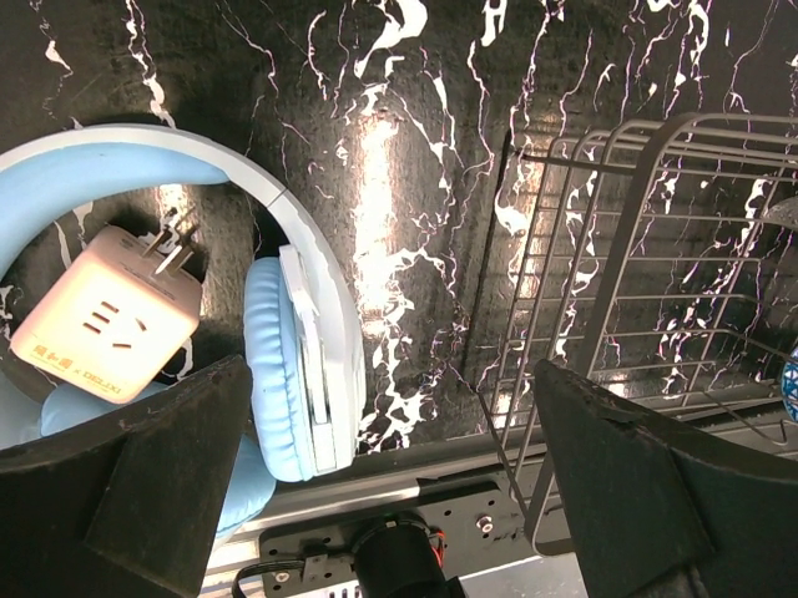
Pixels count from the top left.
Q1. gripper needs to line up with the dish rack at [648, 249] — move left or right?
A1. right

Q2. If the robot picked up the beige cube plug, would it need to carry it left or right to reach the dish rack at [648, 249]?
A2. right

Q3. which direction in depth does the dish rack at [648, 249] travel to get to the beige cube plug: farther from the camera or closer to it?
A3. closer

